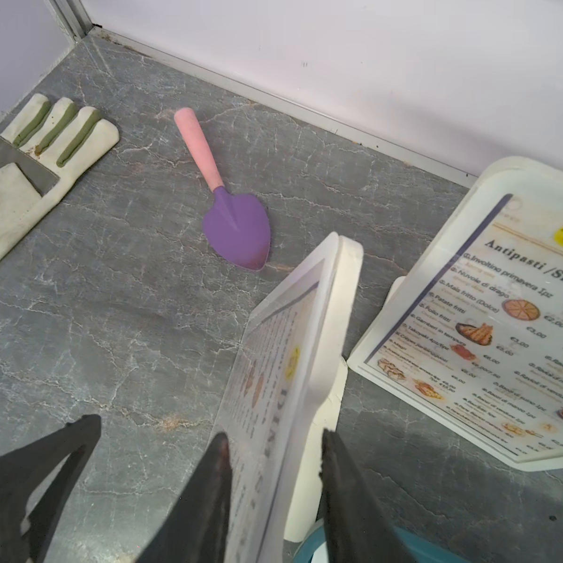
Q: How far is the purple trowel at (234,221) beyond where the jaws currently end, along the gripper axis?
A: 10.9 in forward.
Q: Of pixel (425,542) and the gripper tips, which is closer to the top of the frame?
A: The gripper tips are closer to the top edge than pixel (425,542).
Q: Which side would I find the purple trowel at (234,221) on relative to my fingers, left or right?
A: Left.
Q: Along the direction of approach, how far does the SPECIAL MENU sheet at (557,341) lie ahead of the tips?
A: 2.9 in in the pointing direction.
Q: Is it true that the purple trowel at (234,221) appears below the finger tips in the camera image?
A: No.
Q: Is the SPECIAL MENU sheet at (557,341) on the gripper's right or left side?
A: Easy: right.
